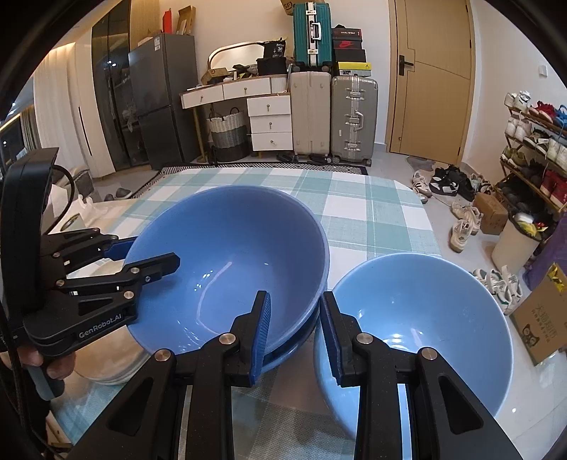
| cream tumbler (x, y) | Not visible |
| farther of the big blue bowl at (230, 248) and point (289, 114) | point (289, 114) |
